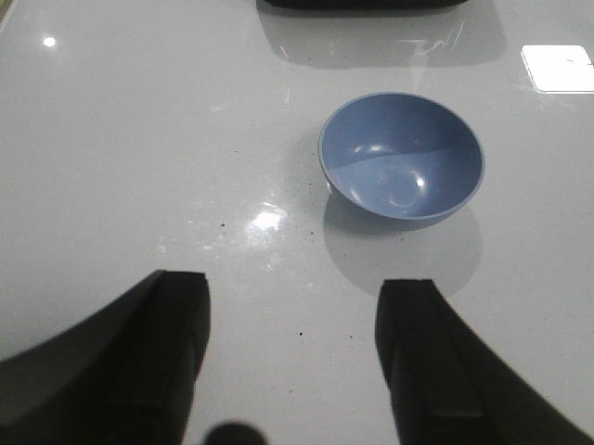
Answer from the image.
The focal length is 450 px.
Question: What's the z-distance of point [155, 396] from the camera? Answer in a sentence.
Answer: The estimated depth of point [155, 396] from the camera is 77 mm.

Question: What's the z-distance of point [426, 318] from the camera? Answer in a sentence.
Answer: The estimated depth of point [426, 318] from the camera is 94 mm.

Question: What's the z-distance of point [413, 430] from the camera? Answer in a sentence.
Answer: The estimated depth of point [413, 430] from the camera is 80 mm.

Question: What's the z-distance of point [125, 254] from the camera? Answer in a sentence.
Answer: The estimated depth of point [125, 254] from the camera is 380 mm.

